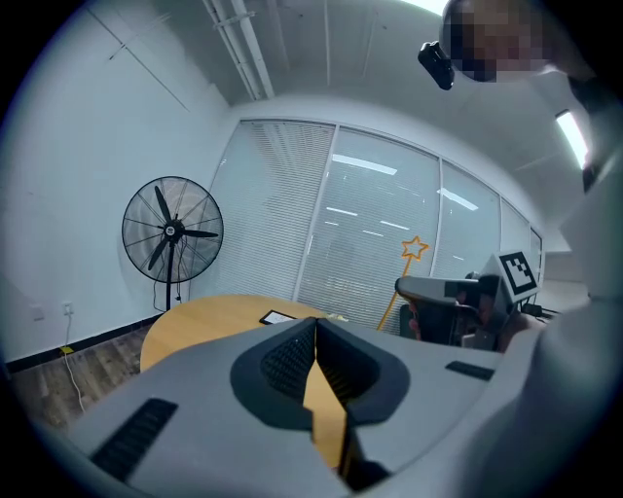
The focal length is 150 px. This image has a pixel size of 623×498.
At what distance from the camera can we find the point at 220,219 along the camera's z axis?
3.401ft

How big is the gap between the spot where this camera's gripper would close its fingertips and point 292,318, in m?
0.77

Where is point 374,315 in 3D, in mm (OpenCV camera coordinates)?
(507, 562, 1102)

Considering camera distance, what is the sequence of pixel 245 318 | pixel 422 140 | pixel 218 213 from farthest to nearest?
1. pixel 422 140
2. pixel 218 213
3. pixel 245 318

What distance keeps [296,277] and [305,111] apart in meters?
1.66

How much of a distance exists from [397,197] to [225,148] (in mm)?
1771

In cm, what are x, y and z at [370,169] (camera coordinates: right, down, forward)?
(50.3, -68.7, 115.3)

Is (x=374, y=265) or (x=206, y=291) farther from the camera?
(x=206, y=291)

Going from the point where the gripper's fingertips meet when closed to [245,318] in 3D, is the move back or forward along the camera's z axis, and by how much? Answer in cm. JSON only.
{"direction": "forward", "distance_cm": 54.8}

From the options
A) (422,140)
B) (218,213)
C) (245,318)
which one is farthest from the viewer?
(422,140)

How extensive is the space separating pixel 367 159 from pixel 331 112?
668mm

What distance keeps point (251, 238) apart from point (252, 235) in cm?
2.6

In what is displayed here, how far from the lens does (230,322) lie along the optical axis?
0.58 metres

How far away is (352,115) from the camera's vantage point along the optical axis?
1175mm

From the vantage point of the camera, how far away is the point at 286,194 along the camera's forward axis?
119.4 cm

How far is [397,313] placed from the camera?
108.7 cm

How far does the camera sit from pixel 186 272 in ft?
3.11

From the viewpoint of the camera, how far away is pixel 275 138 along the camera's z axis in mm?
1228

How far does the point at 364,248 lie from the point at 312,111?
1479 millimetres

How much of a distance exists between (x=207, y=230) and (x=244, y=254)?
0.36 meters

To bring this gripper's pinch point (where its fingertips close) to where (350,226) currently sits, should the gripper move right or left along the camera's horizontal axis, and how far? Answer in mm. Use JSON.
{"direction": "right", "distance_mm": 296}

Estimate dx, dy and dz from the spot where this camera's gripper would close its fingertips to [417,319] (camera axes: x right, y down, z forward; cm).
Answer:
(13.4, 4.5, 5.5)

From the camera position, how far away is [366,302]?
1.11m

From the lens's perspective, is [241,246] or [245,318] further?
[241,246]

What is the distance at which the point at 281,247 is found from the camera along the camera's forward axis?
1.18m

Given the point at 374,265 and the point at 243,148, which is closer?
the point at 374,265

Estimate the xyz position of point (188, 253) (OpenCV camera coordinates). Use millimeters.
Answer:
(-1005, 45, 980)
